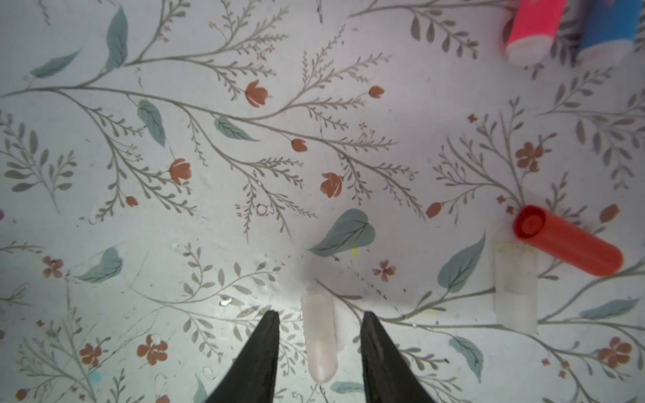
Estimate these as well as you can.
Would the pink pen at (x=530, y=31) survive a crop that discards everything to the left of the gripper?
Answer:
Yes.
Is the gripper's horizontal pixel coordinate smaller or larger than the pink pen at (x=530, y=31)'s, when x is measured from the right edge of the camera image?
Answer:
Larger.
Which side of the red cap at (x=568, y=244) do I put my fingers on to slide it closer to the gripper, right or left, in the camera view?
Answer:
Right.
